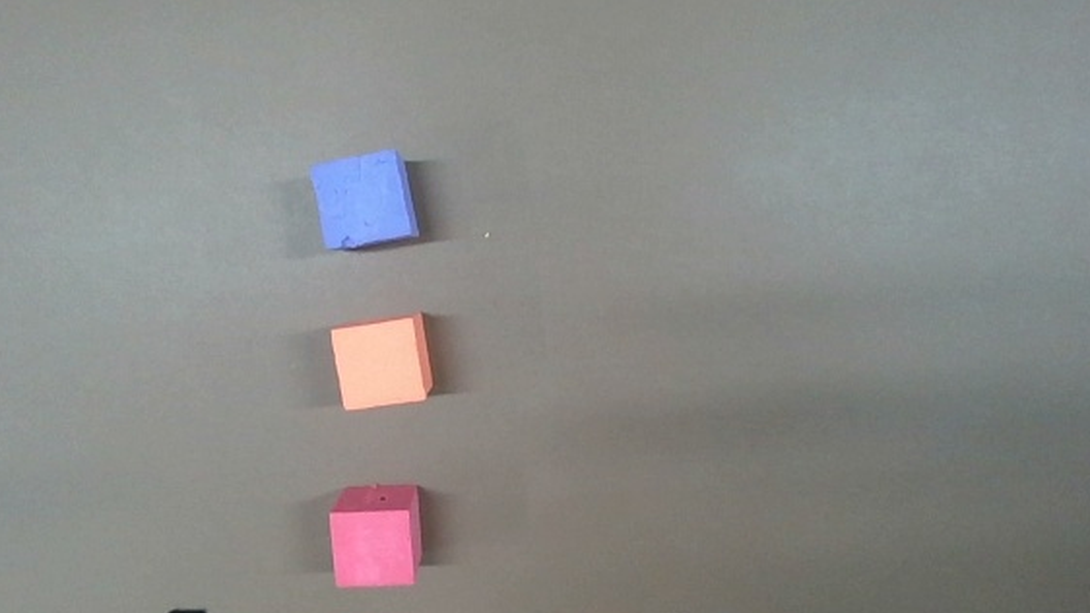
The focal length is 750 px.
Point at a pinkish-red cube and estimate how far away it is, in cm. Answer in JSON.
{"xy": [375, 540], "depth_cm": 55.9}
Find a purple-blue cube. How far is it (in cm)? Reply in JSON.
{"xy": [365, 202], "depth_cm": 51.9}
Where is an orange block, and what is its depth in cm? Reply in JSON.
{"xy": [381, 365], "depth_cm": 53.7}
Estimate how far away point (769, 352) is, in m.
0.59
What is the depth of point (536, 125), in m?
0.57
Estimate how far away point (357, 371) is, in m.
0.54
